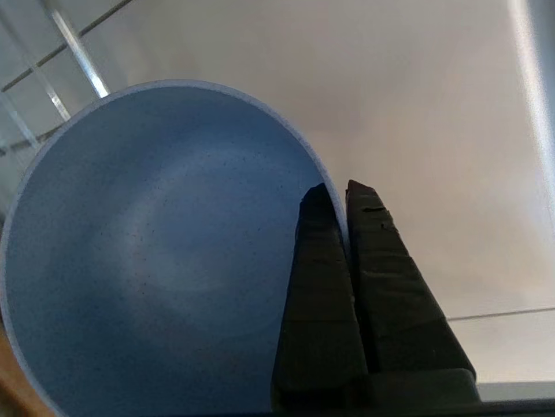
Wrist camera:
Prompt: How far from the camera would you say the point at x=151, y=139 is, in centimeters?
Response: 14.8 centimeters

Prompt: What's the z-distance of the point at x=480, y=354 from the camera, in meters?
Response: 0.311 meters

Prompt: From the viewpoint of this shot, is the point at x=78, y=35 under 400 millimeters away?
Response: yes

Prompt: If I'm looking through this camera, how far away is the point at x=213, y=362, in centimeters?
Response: 15.7 centimeters

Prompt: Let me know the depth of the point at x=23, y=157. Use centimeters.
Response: 38.3 centimeters

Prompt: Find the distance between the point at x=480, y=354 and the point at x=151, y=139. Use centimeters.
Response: 31.7 centimeters

